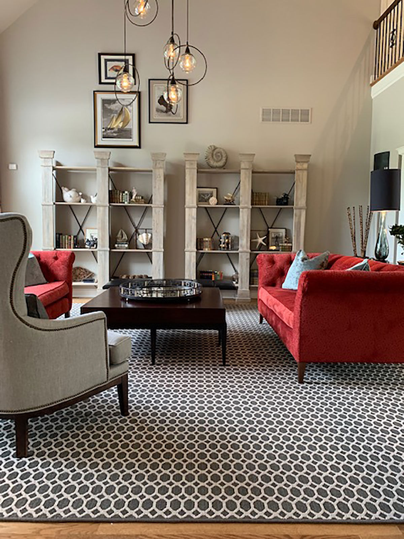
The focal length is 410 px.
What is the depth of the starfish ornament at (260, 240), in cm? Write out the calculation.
Opposite edges: (257, 232), (257, 249)
True span: about 25.7 cm
Span in the image = 249 - 232 = 17 px
Depth = focal length * true span / span in the image = 410 * 25.7 / 17 = 619.8 cm
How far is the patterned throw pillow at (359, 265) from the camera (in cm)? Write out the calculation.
Opposite edges: (345, 270), (370, 270)
True span: about 18.7 cm
Span in the image = 370 - 345 = 25 px
Depth = focal length * true span / span in the image = 410 * 18.7 / 25 = 306.7 cm
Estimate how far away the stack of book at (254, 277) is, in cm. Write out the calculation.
Opposite edges: (253, 269), (253, 285)
True span: about 25.5 cm
Span in the image = 285 - 269 = 16 px
Depth = focal length * true span / span in the image = 410 * 25.5 / 16 = 653.4 cm
